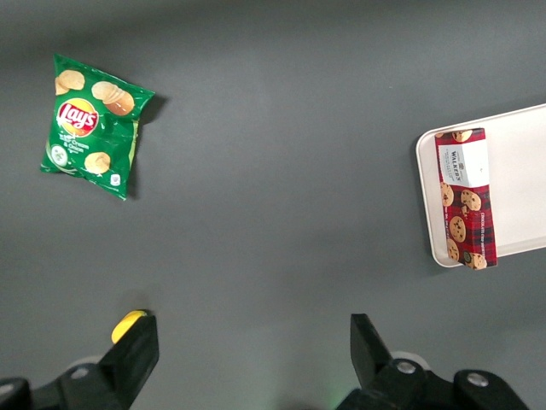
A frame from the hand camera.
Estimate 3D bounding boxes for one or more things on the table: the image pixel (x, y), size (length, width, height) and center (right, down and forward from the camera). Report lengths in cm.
- green chip bag: [93, 136]; [20.6, 16.6, 5.4]; [-32.4, -13.6, 59.5] cm

